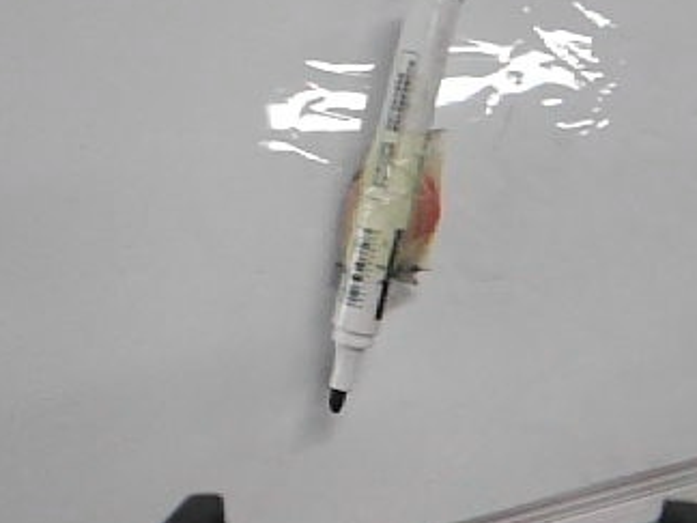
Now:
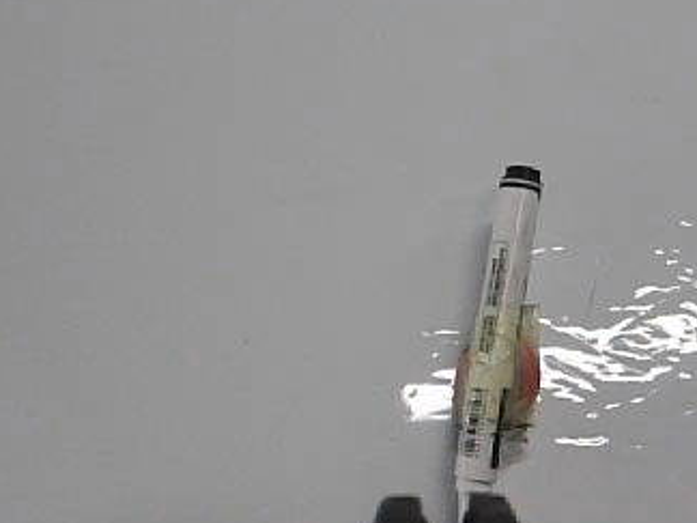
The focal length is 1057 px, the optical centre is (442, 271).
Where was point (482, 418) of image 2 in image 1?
[371, 264]
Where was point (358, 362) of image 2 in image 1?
[224, 179]
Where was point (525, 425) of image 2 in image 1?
[418, 268]
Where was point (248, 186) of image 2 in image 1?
out of view
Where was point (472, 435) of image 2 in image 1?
[357, 283]
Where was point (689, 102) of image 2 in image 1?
out of view
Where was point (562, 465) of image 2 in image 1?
[453, 309]
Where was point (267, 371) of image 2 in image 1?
[111, 182]
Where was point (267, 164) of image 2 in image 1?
out of view
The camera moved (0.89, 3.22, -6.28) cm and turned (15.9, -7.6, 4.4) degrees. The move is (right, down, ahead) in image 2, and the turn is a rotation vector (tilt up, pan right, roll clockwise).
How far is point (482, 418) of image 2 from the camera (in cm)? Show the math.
In image 1: (371, 264)
Lens distortion: small
Corrected for the turn = (371, 264) rotated by (-15.9, 7.6, -4.4) degrees = (523, 565)
Disparity in y = 565 - 418 = 147 px
Pixels from centre = 565 - 271 = 294 px
Depth = (focal length × move down - pixels from centre × move ahead) / disparity = (1057 × 3.22 - 294 × (-6.28)) / 147 = (3403.54 - (-1846.32)) / 147 = 5249.86 / 147 = 35.7 cm
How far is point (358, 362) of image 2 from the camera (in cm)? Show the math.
In image 1: (224, 179)
Lens distortion: small
Corrected for the turn = (224, 179) rotated by (-15.9, 7.6, -4.4) degrees = (370, 486)
Disparity in y = 486 - 362 = 124 px
Pixels from centre = 486 - 271 = 215 px
Depth = (focal length × move down - pixels from centre × move ahead) / disparity = (1057 × 3.22 - 215 × (-6.28)) / 124 = (3403.54 - (-1350.2)) / 124 = 4753.74 / 124 = 38.3 cm
